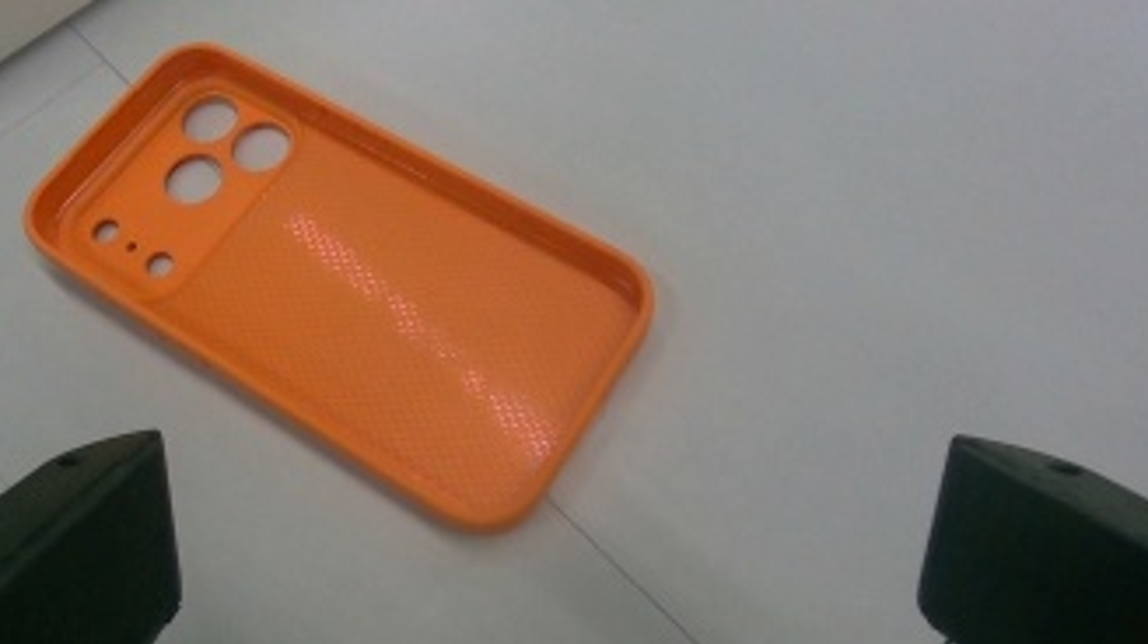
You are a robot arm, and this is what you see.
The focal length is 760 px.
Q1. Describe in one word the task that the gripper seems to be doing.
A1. Grasping

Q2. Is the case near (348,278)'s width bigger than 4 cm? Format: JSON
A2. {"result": true}

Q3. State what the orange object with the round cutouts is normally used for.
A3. Protecting a phone

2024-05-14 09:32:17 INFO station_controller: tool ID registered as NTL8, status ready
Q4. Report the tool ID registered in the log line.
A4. The registered tool ID is NTL8.

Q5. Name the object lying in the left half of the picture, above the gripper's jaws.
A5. It is an orange phone case.

